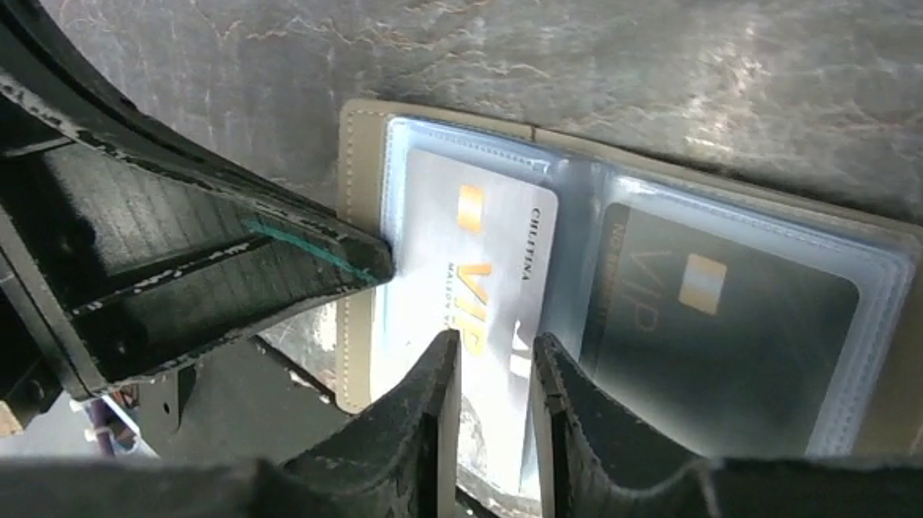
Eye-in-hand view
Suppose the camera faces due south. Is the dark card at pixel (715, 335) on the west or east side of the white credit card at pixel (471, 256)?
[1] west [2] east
[1] west
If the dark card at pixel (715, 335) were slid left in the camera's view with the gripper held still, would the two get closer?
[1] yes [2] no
[1] yes
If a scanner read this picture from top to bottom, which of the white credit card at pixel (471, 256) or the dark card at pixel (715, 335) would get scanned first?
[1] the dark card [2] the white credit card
[2] the white credit card
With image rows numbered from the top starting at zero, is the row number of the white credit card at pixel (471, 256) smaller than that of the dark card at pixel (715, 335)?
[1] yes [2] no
[1] yes
